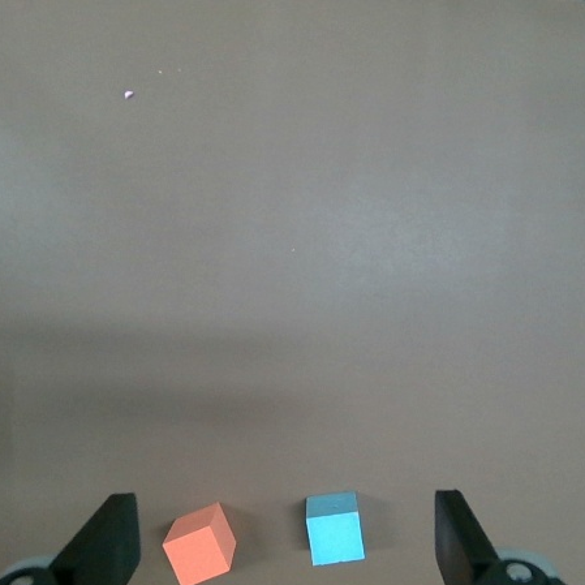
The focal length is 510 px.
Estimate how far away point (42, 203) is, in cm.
60.0
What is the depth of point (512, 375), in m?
0.63
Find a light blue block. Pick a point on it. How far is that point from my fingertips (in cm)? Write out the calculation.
Where the fingertips would meet: at (287, 498), depth ~ 16.4 cm
Light blue block: at (334, 524), depth ~ 57.9 cm
Forward = object depth - fingertip depth = 57.9 - 16.4 = 41.5 cm
Right of the fingertips ~ 2.6 cm
Down from the fingertips ~ 18.2 cm
Distance = sqrt(forward**2 + right**2 + down**2) = sqrt(41.5**2 + 2.6**2 + 18.2**2) = 45.4 cm
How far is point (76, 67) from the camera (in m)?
0.59
